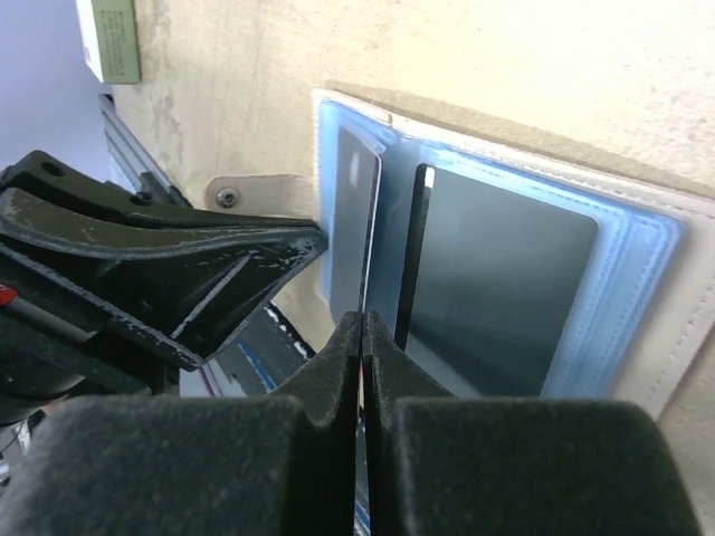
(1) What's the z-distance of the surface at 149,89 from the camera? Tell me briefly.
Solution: 0.402m or so.
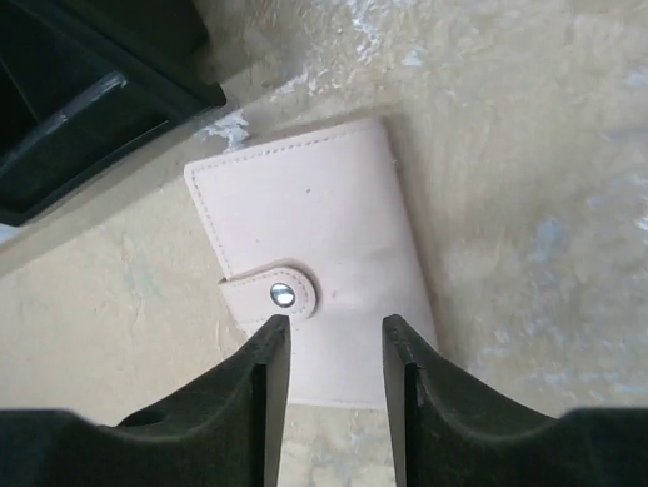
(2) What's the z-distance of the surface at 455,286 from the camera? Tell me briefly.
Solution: 0.172m or so.
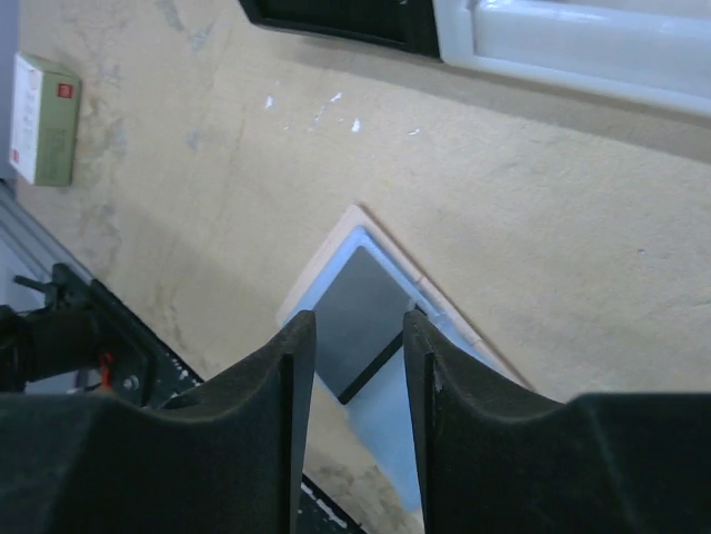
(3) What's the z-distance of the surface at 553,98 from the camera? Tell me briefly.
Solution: 0.183m or so.
